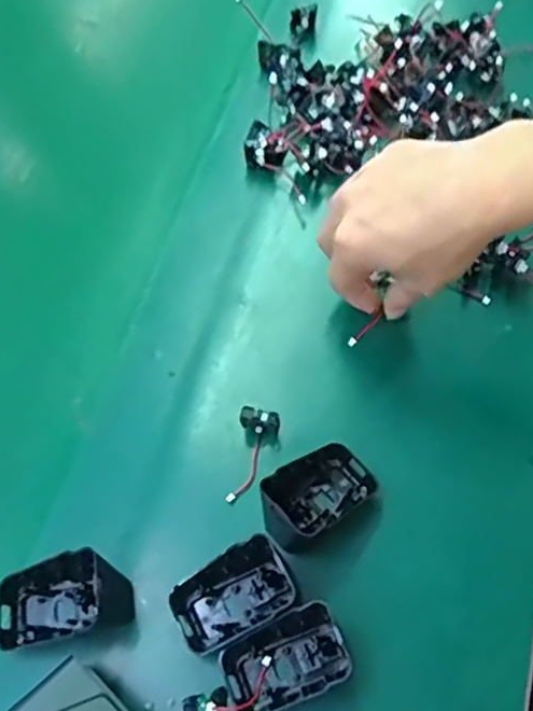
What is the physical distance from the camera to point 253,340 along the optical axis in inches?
17.75

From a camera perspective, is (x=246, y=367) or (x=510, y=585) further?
(x=246, y=367)

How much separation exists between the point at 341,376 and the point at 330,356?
17mm

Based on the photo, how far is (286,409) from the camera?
1.383 ft

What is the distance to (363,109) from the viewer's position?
528mm

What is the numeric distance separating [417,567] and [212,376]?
0.612 ft

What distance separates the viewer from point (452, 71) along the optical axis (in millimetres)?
575

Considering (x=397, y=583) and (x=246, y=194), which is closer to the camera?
(x=397, y=583)

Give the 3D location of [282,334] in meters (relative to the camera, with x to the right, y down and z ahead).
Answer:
(0.013, -0.010, 0.450)

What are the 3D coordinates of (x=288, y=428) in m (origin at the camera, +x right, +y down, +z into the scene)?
(0.015, 0.050, 0.414)

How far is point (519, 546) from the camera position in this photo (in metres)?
0.36

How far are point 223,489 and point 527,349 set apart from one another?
0.757 feet

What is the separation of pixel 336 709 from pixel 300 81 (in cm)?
45.8

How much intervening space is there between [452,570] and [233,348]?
210mm

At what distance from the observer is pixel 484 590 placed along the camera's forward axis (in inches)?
13.64

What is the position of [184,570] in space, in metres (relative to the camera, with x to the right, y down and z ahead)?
(-0.049, 0.128, 0.364)

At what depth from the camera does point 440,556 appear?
1.180 feet

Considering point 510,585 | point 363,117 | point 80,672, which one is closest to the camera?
point 80,672

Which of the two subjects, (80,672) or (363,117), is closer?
(80,672)

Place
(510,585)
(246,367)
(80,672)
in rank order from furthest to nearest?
(246,367) → (510,585) → (80,672)

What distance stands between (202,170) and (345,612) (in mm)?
363

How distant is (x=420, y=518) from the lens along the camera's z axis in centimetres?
37.2

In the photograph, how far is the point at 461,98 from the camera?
1.787ft
